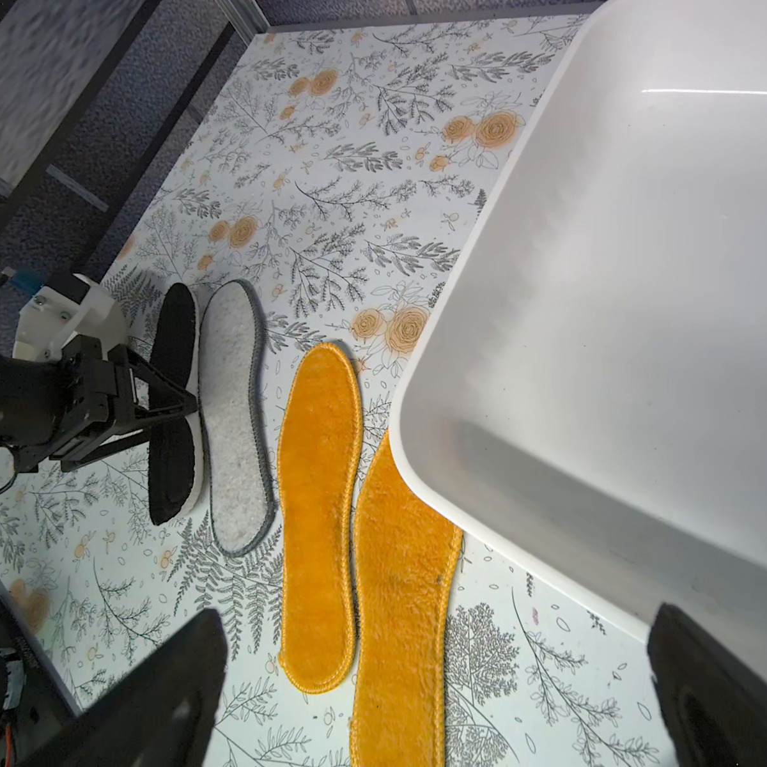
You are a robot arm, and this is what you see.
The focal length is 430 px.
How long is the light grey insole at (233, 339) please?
Approx. 25.5 cm
